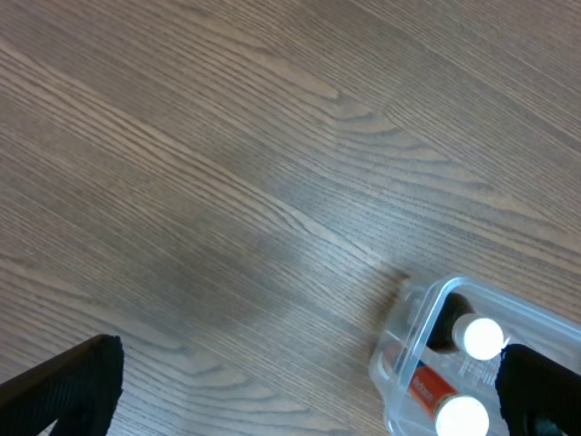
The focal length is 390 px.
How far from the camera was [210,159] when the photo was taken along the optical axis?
376 millimetres

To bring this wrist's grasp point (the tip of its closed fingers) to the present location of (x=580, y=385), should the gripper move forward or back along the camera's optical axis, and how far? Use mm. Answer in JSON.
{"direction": "back", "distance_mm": 27}

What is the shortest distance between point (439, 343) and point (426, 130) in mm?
208

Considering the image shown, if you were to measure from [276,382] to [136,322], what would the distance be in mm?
142

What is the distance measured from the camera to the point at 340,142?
0.39 metres

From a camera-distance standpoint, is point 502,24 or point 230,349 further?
point 502,24

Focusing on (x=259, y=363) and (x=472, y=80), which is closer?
(x=259, y=363)

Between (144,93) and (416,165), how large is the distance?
0.27 metres

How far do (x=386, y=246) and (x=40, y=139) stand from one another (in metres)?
0.34

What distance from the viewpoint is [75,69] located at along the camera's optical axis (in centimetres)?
37.1

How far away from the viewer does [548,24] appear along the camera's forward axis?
1.341 feet

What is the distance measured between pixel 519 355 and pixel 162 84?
0.37 meters

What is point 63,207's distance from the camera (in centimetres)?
36.5

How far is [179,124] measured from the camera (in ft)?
1.23

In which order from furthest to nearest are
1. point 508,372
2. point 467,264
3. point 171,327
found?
1. point 467,264
2. point 171,327
3. point 508,372

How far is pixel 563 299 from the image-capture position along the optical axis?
0.40m

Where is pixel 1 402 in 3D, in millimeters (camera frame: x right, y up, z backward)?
(-45, -29, -63)

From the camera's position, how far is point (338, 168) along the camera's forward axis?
15.16 inches

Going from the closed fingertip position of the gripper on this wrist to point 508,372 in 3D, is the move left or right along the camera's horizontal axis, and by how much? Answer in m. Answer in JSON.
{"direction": "right", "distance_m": 0.047}

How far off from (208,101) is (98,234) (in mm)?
160

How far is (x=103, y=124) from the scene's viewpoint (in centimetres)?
37.1

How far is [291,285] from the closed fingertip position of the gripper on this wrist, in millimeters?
284

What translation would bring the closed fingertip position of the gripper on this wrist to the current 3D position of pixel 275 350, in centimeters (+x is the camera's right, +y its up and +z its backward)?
(-1.8, -9.2, -28.0)

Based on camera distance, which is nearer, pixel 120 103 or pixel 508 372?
pixel 508 372

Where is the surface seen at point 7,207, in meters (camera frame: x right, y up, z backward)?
(-0.253, 0.009, -0.362)

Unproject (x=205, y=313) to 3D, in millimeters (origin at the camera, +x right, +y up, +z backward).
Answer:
(-79, -89, -371)

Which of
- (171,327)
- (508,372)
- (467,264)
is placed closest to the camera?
(508,372)
